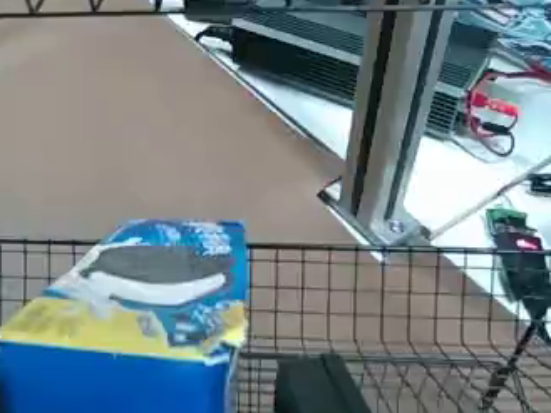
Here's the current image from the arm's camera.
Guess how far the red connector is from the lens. roughly 59.1 cm
